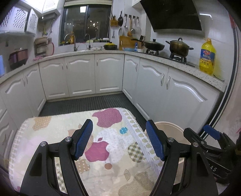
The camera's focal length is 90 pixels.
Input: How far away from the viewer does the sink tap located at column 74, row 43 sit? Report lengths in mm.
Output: 1353 mm.
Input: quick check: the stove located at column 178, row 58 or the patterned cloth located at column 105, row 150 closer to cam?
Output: The patterned cloth.
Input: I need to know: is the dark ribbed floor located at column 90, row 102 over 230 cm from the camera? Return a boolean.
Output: False
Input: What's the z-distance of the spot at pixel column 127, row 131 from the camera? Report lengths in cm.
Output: 33.1 cm.
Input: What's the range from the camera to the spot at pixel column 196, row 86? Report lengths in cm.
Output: 42.5 cm.
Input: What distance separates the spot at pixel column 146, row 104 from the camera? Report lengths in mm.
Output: 1013 mm.
